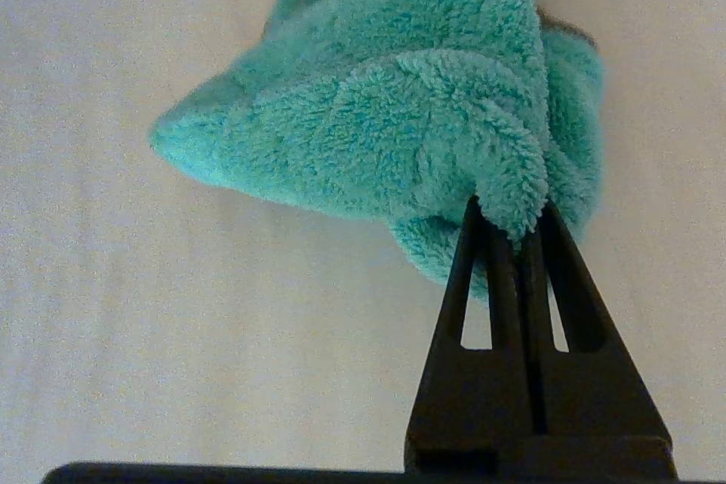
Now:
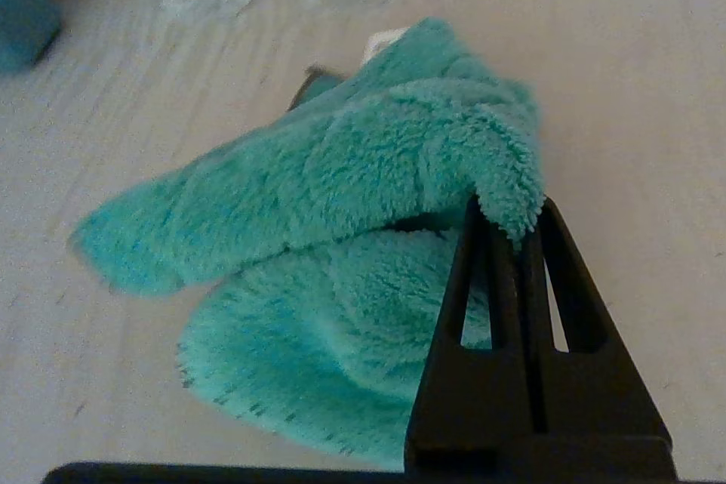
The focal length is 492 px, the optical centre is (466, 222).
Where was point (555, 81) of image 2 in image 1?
out of view
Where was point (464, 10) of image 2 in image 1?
out of view
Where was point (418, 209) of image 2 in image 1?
moved
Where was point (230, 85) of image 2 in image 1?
out of view
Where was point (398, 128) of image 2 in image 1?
moved
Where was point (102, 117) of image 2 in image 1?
out of view
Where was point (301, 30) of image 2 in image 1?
out of view
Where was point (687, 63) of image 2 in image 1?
out of view
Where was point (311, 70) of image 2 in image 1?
out of view
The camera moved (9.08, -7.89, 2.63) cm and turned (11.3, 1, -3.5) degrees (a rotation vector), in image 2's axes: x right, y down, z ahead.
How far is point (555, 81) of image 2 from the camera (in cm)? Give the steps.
In image 1: out of view, so can't triangulate
Depth by eye ≈ 23.2 cm
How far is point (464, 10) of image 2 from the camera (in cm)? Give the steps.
In image 1: out of view, so can't triangulate
Depth by eye ≈ 26.6 cm
